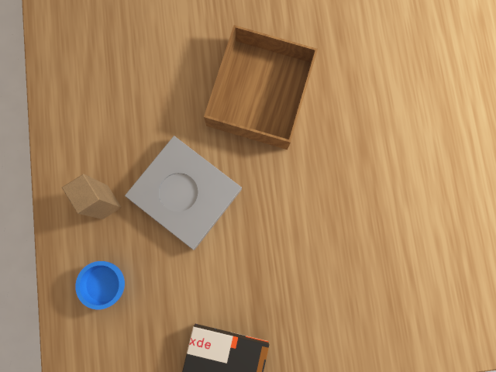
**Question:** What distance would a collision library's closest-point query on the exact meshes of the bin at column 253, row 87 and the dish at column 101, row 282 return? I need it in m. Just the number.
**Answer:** 0.185

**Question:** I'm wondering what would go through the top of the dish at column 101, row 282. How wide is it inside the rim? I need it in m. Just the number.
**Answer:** 0.042

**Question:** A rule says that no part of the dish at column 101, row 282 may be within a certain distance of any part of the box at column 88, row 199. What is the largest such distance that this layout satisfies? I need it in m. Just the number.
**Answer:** 0.046

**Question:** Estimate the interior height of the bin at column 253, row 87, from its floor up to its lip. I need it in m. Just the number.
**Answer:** 0.032

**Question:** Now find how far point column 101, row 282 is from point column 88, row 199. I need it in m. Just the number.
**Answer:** 0.111

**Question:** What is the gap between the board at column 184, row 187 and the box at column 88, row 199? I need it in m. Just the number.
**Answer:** 0.012

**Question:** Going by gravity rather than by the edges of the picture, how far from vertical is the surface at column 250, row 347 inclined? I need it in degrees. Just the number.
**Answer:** 90

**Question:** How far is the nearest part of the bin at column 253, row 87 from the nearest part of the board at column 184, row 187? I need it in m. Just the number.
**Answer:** 0.034

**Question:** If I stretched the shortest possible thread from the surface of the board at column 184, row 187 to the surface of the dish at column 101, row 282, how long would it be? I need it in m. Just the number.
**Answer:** 0.064

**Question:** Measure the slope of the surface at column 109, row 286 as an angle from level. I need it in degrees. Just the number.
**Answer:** 0

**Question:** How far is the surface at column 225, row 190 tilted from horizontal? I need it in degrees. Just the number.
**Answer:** 0

